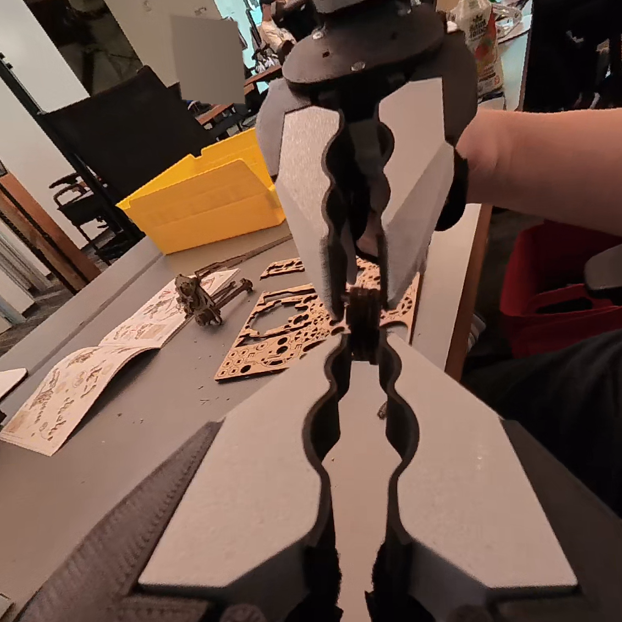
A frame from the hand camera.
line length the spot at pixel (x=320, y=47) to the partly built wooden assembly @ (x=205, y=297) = 30.9 centimetres
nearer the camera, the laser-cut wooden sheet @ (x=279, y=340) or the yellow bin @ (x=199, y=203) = the laser-cut wooden sheet
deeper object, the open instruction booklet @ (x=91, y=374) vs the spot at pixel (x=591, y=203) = the open instruction booklet @ (x=91, y=374)
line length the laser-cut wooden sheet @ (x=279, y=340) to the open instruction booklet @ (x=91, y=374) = 23.0 centimetres
